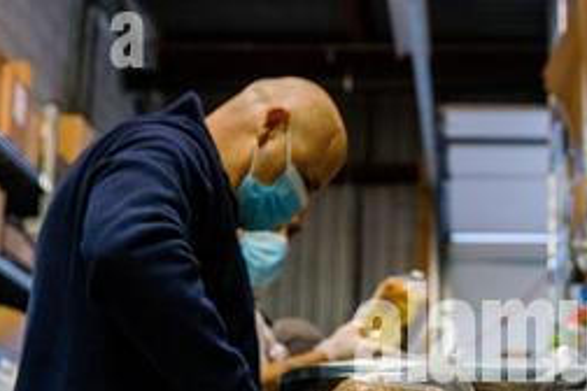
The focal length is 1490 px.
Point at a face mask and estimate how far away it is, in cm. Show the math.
Location: (271, 196)
Endpoints: (243, 226), (296, 168)
Size in pixels = √((296 − 243)² + (226 − 168)²) = 79 px
True size ≈ 13.2 cm
Distance = focal length × true size ÷ size in pixels = 1490 × 13.2 ÷ 79 = 249.0 cm
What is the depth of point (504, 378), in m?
2.190
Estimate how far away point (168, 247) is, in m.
1.953
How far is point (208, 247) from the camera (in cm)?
222.7
